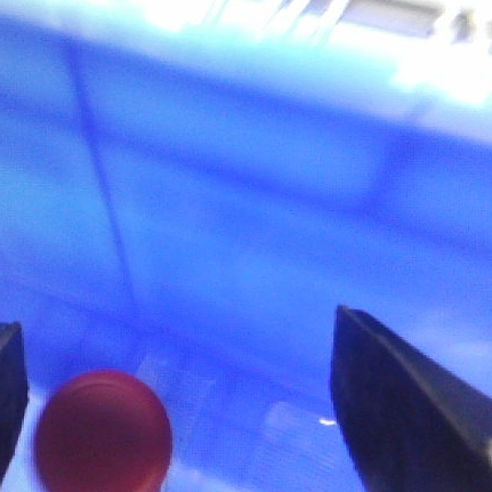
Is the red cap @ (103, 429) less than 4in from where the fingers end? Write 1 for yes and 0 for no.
1
